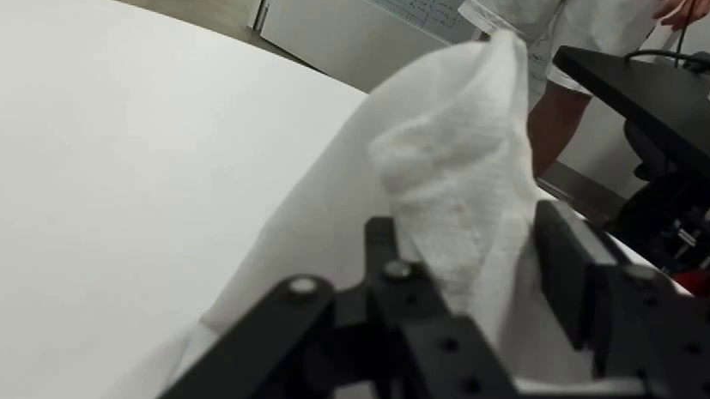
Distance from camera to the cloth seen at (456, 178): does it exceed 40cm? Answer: nope
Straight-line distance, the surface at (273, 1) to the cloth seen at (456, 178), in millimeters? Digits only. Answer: 2474
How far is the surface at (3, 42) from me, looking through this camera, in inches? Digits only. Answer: 13.6
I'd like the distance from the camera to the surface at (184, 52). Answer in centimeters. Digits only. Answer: 41.0
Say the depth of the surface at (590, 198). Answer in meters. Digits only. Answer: 2.279
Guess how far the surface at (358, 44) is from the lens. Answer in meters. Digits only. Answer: 2.344
